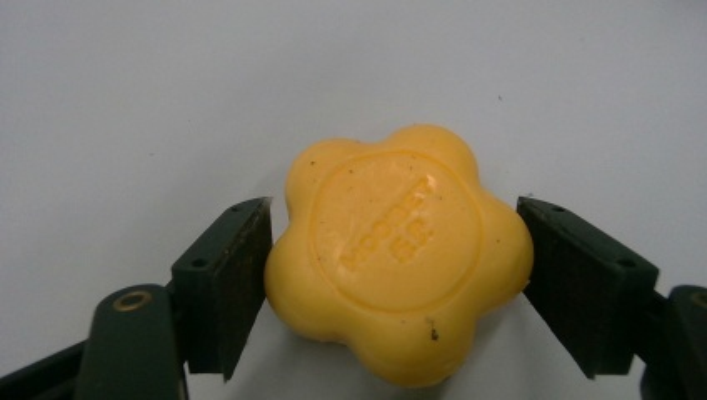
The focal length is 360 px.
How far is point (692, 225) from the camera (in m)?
0.114
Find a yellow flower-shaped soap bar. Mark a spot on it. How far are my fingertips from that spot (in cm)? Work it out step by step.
Where the fingertips would meet: at (384, 224), depth ~ 11.4 cm
Yellow flower-shaped soap bar: at (401, 254), depth ~ 7.9 cm
Ahead = object depth - fingertip depth = 7.9 - 11.4 = -3.5 cm
Right of the fingertips ~ 0.1 cm
Down from the fingertips ~ 0.4 cm
Distance = sqrt(ahead**2 + right**2 + down**2) = sqrt((-3.5)**2 + 0.1**2 + 0.4**2) = 3.5 cm
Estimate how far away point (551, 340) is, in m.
0.103
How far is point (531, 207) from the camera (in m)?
0.086
